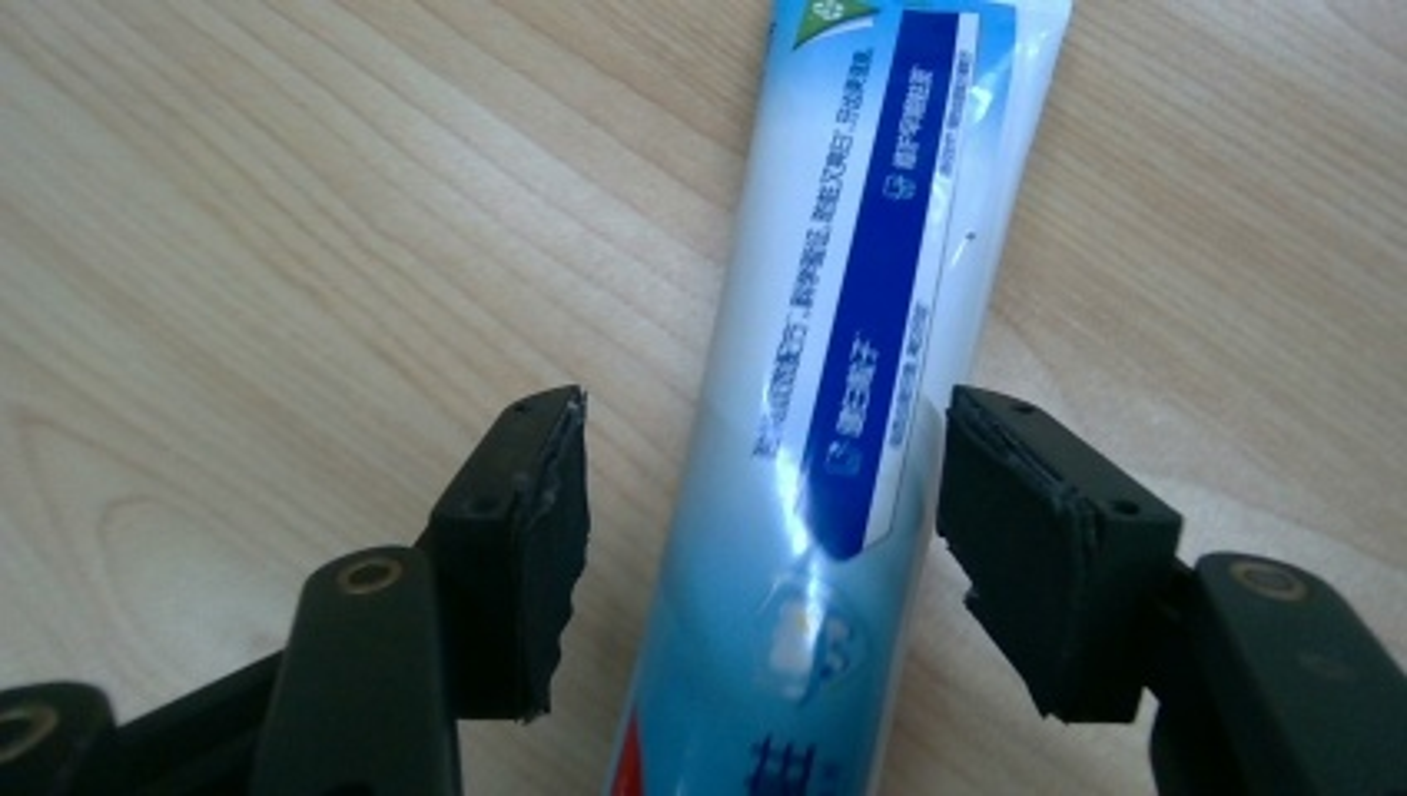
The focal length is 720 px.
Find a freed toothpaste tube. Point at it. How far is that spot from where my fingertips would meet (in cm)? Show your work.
Where the fingertips would meet: at (759, 439), depth ~ 11.2 cm
Freed toothpaste tube: at (907, 84), depth ~ 12.1 cm
Ahead = object depth - fingertip depth = 12.1 - 11.2 = 0.9 cm
Right of the fingertips ~ 2.6 cm
Down from the fingertips ~ -5.9 cm
Distance = sqrt(ahead**2 + right**2 + down**2) = sqrt(0.9**2 + 2.6**2 + (-5.9)**2) = 6.5 cm
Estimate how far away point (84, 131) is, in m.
0.16
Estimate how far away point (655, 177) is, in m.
0.15
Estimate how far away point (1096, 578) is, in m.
0.07
